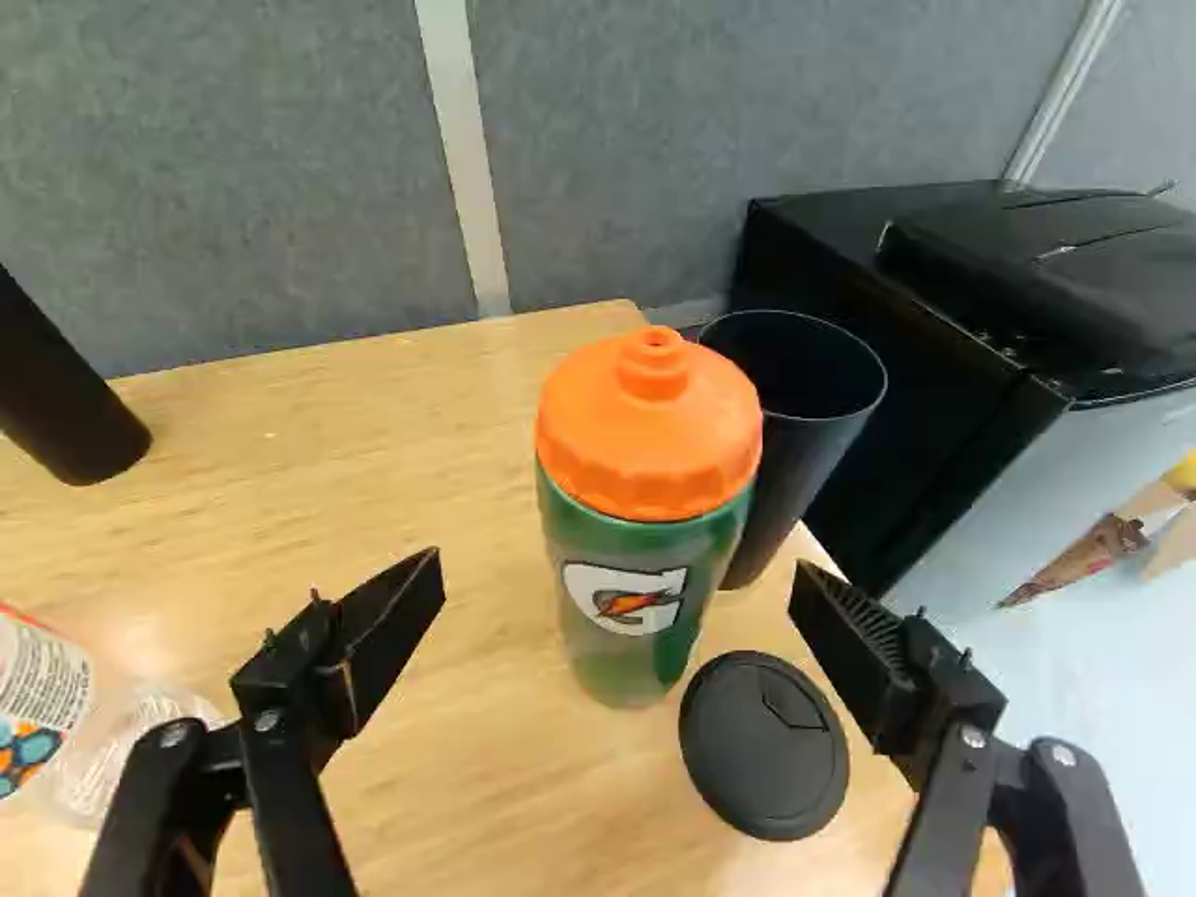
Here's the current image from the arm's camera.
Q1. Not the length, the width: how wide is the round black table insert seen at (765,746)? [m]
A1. 0.089

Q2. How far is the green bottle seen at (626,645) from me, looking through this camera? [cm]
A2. 17.9

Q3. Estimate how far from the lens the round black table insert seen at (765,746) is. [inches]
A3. 9.3

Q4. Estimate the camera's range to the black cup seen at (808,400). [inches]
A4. 9.9

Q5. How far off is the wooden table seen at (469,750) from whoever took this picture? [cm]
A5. 23.5

